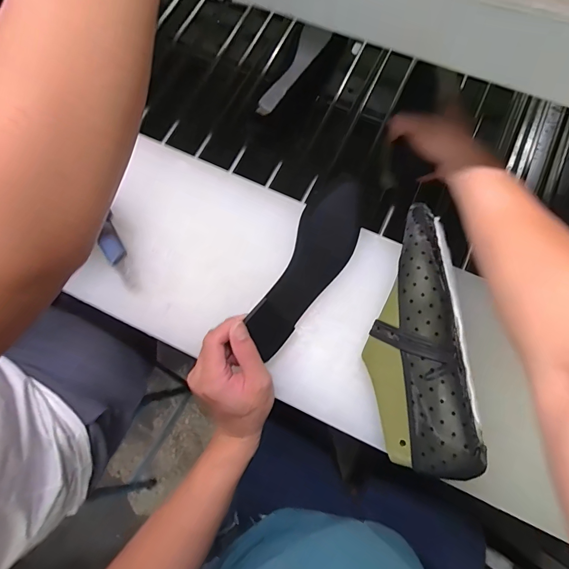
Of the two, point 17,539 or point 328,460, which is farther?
point 328,460

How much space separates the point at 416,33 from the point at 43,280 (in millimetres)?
321

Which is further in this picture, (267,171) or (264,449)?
(264,449)

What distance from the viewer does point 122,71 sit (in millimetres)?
232

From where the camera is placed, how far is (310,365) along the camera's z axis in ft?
1.478

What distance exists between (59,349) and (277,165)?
440 mm

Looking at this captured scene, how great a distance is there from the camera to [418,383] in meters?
0.366

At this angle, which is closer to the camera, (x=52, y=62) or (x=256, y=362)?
(x=52, y=62)

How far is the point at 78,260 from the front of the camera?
24.9 cm

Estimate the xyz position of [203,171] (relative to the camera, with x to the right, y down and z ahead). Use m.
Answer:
(-0.116, -0.167, 0.553)

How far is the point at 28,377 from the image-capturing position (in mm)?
560

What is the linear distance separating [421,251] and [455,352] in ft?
0.358

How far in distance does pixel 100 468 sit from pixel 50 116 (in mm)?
580

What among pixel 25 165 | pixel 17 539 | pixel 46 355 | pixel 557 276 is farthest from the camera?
pixel 46 355

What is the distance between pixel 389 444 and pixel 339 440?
30.0cm

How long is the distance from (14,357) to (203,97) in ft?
1.594

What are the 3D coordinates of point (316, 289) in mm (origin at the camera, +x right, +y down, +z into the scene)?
(41, 5, 460)

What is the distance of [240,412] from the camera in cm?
40.1

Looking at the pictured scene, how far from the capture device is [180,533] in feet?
1.372

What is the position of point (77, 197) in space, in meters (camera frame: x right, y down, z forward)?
(-0.123, -0.052, 0.229)

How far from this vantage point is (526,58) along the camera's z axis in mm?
290

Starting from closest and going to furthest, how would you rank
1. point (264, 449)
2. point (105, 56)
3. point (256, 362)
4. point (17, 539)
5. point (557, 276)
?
point (105, 56) < point (557, 276) < point (256, 362) < point (17, 539) < point (264, 449)

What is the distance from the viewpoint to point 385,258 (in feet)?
1.576
